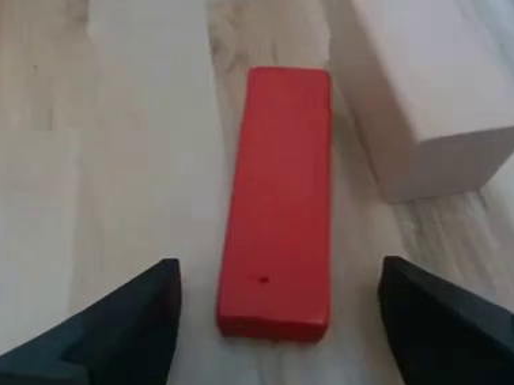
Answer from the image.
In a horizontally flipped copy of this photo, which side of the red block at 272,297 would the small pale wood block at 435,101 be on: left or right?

Left.

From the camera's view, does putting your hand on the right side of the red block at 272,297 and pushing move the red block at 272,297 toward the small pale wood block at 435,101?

No.

